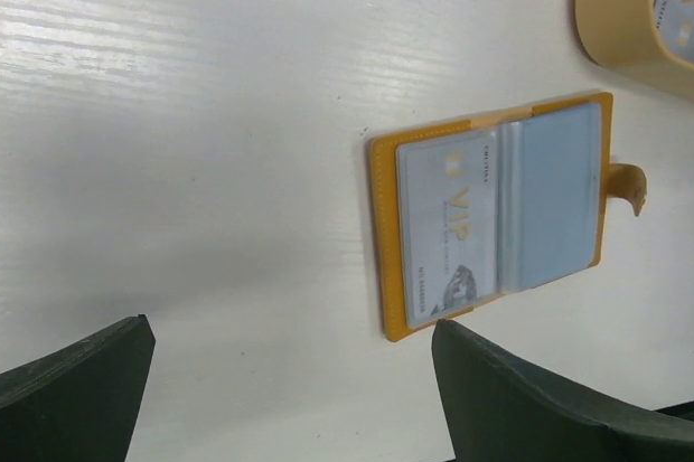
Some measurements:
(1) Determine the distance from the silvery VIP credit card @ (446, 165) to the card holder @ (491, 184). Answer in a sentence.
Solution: As the crow flies, the silvery VIP credit card @ (446, 165) to the card holder @ (491, 184) is 3.2 centimeters.
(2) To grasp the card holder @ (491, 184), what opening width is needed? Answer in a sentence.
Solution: The estimated width of the card holder @ (491, 184) is 9.8 centimeters.
